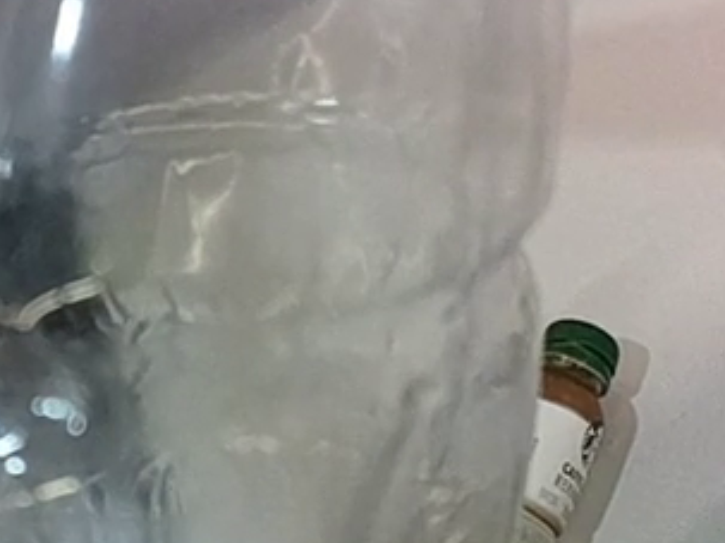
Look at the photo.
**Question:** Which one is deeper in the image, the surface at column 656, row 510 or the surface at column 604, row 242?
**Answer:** the surface at column 604, row 242

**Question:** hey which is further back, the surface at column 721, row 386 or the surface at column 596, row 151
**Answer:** the surface at column 596, row 151

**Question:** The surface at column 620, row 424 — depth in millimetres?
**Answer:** 390 millimetres

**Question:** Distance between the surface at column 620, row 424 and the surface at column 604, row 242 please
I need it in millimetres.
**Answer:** 111 millimetres

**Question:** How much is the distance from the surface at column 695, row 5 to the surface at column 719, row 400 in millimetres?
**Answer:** 306 millimetres

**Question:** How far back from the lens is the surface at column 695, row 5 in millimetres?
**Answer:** 541 millimetres

